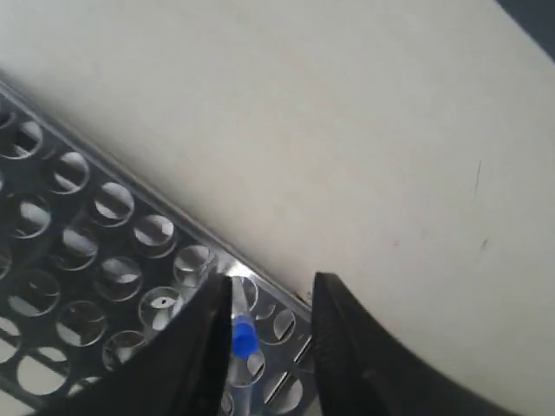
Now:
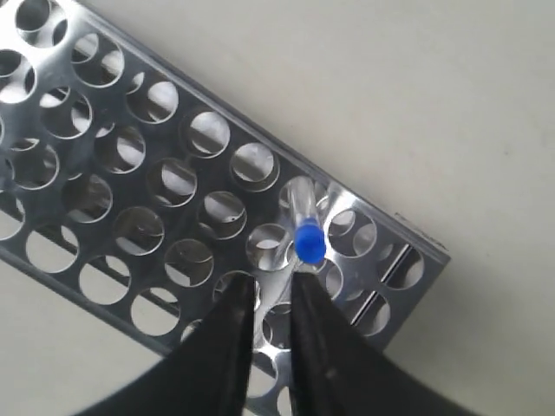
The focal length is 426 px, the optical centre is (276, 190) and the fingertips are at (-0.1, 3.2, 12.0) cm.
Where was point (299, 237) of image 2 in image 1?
[235, 334]
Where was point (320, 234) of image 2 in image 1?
[253, 331]
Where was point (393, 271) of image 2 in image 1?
[305, 351]
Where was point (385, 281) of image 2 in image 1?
[298, 360]
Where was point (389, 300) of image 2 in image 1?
[301, 379]
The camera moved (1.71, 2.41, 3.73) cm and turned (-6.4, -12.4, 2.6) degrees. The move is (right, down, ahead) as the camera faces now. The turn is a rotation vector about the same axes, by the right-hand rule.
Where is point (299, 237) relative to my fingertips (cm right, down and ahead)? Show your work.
Match in image 1: (235, 334)
Lens distortion: small
Without the rotation = (235, 334) rotated by (6.4, 12.4, -2.6) degrees = (333, 283)
Disparity in y = 283 - 237 = 46 px
Pixels from centre = 283 - 190 = 93 px
Depth = (focal length * move down - pixels from centre * move ahead) / disparity = (426 * 2.41 - 93 * 3.73) / 46 = (1026.66 - 346.89) / 46 = 679.77 / 46 = 14.8 cm
Right of the camera = (x - centre x) * depth / focal length = (299 - 276) * 14.8 / 426 = 0.8 cm
Down from the camera = (y - centre y) * depth / focal length = (237 - 190) * 14.8 / 426 = 1.6 cm
Offset = (right, down, depth) - fingertips = (0.8, 1.6, 14.8) - (-0.1, 3.2, 12.0) = (0.9, -1.6, 2.8) cm
Is that point where the fingertips would close? no
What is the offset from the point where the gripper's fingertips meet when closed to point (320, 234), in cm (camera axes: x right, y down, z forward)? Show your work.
Match in image 1: (253, 331)
Lens distortion: small
Without the rotation = (253, 331) rotated by (6.4, 12.4, -2.6) degrees = (350, 280)
Disparity in y = 280 - 234 = 46 px
Pixels from centre = 280 - 190 = 90 px
Depth = (focal length * move down - pixels from centre * move ahead) / disparity = (426 * 2.41 - 90 * 3.73) / 46 = (1026.66 - 335.7) / 46 = 690.96 / 46 = 15.0 cm
Right of the camera = (x - centre x) * depth / focal length = (320 - 276) * 15.0 / 426 = 1.5 cm
Down from the camera = (y - centre y) * depth / focal length = (234 - 190) * 15.0 / 426 = 1.5 cm
Offset = (right, down, depth) - fingertips = (1.5, 1.5, 15.0) - (-0.1, 3.2, 12.0) = (1.6, -1.7, 3.0) cm
Is that point where the fingertips would close? no
